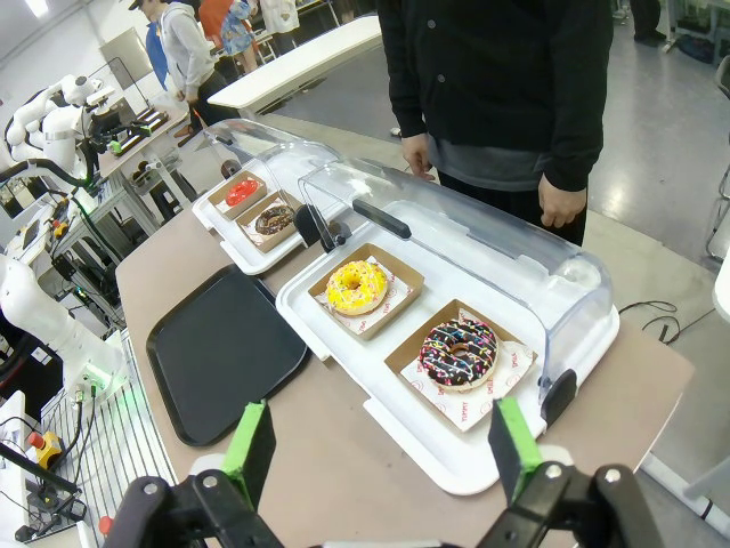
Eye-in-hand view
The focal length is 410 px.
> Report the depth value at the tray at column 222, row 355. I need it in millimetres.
It's roughly 660 mm from the lens.
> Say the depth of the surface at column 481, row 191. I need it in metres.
Its depth is about 0.892 m.
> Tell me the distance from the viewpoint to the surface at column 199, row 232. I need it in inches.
The surface at column 199, row 232 sits about 38.0 in away.
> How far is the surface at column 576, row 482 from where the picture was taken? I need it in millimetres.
Roughly 90 mm from the viewpoint.
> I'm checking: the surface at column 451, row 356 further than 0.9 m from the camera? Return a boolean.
false
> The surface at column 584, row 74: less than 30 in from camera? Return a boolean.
true
